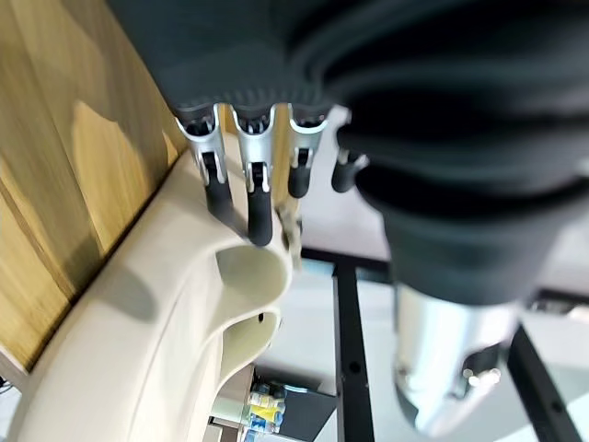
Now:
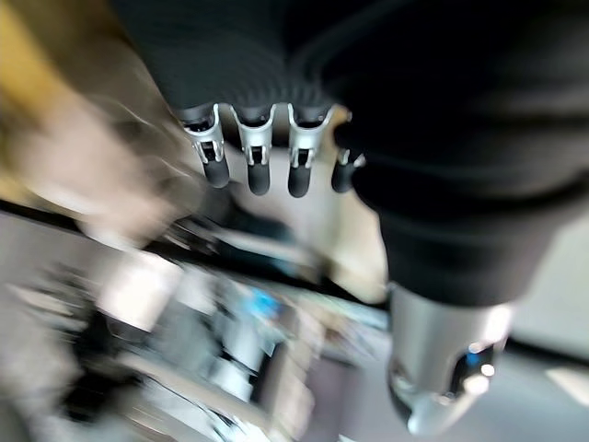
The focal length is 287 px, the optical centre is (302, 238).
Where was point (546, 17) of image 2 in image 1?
on the gripper
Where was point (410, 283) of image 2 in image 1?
on the gripper
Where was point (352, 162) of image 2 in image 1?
on the gripper
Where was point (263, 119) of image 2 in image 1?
on the gripper
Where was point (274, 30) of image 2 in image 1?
on the gripper
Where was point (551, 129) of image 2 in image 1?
on the gripper
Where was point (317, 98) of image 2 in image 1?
on the gripper
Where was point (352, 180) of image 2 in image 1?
on the gripper
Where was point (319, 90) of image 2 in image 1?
on the gripper
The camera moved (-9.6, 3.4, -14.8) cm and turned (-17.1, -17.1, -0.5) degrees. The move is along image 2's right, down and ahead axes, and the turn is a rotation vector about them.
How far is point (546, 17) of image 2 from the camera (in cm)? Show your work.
Match in image 1: it moves with the camera, so can't triangulate
Estimated depth ≈ 3.7 cm
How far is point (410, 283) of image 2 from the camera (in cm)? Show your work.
Match in image 1: it moves with the camera, so can't triangulate
Estimated depth ≈ 8.9 cm
